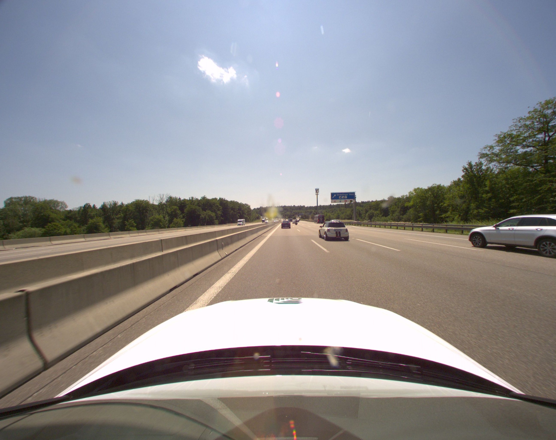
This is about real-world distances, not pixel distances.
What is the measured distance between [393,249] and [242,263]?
7.51m

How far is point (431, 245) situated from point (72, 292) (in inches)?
572

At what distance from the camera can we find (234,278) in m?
5.63

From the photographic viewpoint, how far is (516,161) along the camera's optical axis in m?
43.1

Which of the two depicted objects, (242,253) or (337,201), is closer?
(242,253)

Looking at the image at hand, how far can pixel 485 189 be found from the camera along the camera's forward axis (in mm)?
53409

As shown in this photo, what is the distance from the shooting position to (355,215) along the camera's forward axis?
59244 millimetres

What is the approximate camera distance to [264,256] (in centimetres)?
895

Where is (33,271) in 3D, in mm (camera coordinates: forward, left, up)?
(3822, 4568, -954)

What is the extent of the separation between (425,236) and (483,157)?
4937 cm

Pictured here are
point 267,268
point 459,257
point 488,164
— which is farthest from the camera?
point 488,164

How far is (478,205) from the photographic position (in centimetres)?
5327

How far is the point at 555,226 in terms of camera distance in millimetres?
7947

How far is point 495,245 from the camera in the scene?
394 inches

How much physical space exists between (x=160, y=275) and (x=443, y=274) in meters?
7.12

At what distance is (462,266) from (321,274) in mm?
4585

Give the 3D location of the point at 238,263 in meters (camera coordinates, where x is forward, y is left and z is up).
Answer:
(7.47, 1.56, -1.59)

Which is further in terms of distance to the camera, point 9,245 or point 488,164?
point 488,164

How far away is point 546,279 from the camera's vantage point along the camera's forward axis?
518 cm

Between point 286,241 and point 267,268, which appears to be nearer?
point 267,268

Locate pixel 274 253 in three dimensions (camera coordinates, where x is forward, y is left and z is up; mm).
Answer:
(9657, 368, -1600)

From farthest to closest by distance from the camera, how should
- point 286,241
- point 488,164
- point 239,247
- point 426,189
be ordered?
point 426,189
point 488,164
point 286,241
point 239,247

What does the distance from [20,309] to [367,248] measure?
1155 centimetres
